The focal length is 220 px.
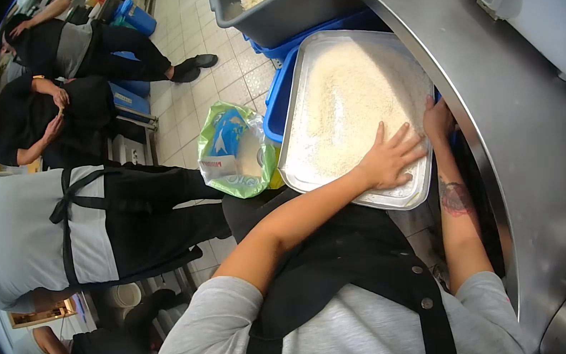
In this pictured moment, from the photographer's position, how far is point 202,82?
4.855 ft

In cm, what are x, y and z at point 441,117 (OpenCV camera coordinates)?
(32.5, -12.8, 35.9)

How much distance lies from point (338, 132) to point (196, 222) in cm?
63.7

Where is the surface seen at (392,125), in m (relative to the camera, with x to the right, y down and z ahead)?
(0.245, -0.120, 0.446)

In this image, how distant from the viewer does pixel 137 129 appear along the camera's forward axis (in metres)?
1.454

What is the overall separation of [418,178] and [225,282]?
1.445 ft

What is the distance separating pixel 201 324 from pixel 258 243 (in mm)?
135

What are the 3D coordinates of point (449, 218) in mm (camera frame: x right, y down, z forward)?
(289, 69, 299)

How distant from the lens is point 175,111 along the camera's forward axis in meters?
1.562

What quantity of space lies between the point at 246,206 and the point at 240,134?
17.08 inches

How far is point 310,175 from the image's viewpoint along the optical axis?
0.519 metres

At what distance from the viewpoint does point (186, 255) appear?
2.484 feet

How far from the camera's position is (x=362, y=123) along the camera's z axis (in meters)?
0.475

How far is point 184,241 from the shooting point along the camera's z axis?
74.8cm

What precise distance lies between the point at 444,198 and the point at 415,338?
285 mm

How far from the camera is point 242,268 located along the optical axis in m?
0.249

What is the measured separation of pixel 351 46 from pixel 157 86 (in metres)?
1.900

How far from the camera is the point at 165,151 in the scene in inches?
59.96
